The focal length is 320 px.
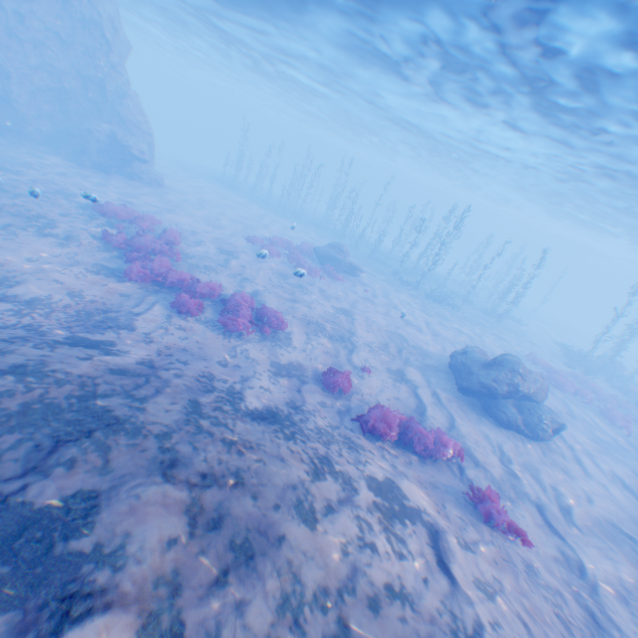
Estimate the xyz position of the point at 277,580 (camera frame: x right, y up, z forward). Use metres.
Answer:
(-0.48, -3.06, 3.74)

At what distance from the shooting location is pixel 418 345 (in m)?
17.3

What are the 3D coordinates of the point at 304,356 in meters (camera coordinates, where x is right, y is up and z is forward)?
(-0.54, -1.39, 11.82)

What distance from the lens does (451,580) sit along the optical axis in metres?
4.87

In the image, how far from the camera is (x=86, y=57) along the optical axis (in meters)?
22.6

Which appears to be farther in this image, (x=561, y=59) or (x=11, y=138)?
(x=11, y=138)

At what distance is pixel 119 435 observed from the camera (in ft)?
14.8

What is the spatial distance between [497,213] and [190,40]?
65.2 meters

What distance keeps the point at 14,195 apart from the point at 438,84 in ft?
73.5

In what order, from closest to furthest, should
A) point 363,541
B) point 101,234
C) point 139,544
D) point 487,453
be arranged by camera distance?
point 139,544, point 363,541, point 487,453, point 101,234

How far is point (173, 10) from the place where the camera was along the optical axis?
26062mm

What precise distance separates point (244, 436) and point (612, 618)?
831 cm

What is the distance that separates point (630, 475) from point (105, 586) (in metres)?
18.7

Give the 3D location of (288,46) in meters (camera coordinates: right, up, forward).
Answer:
(-2.17, 19.44, 22.75)

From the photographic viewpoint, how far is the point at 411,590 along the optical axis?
4434 millimetres

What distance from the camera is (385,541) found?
4.98m

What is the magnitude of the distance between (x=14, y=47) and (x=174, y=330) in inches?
990

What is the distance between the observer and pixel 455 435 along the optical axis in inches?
431

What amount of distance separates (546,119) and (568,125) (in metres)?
1.08

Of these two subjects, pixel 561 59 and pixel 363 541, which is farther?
pixel 561 59

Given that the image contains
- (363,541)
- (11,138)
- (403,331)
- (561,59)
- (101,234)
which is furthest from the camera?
(11,138)

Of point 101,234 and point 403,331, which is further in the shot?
point 403,331

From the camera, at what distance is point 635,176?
19.1 metres
